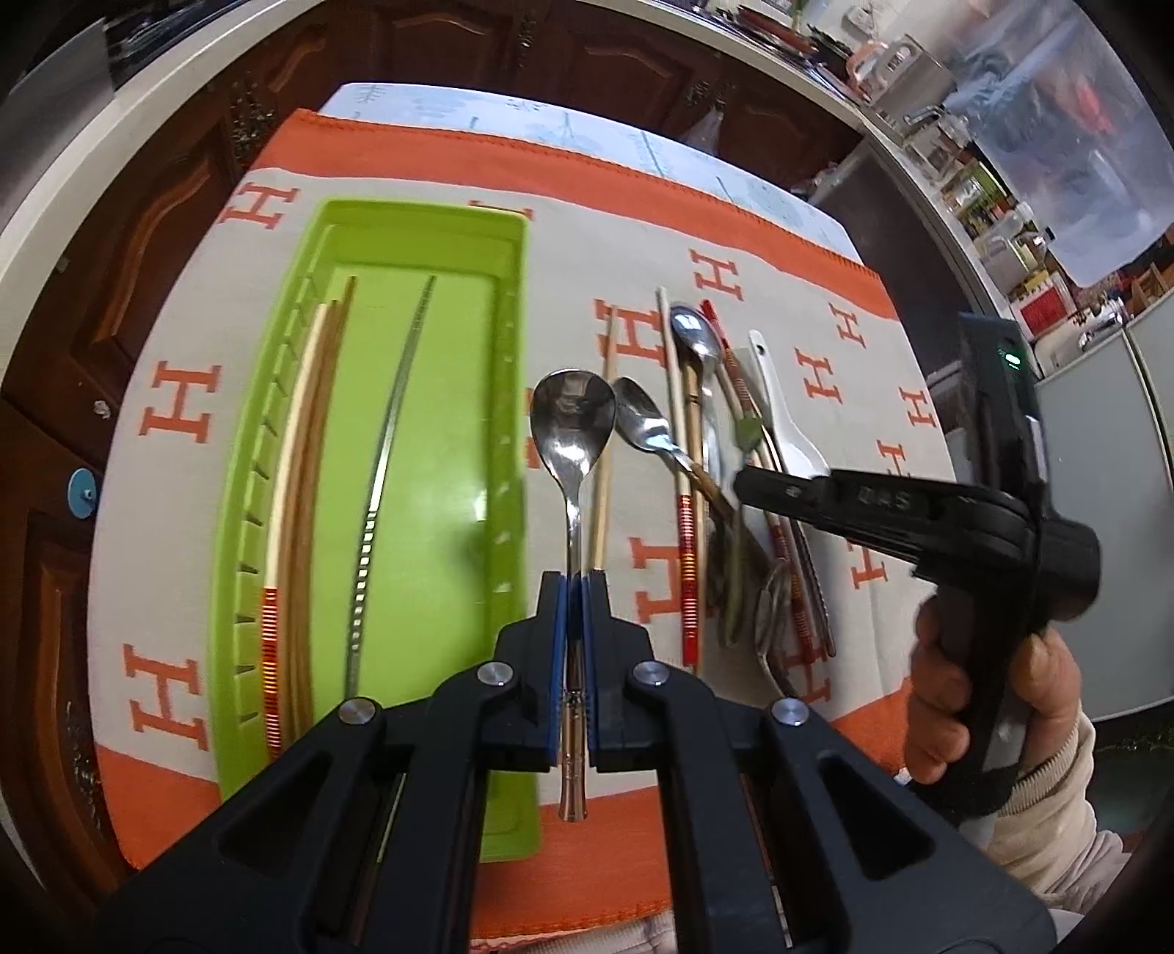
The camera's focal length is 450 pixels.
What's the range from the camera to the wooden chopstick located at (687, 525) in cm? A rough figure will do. About 23 cm
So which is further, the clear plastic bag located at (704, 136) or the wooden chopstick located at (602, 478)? The clear plastic bag
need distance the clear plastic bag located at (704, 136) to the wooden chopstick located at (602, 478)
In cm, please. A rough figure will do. About 91 cm
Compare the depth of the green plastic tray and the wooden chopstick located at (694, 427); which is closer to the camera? The green plastic tray
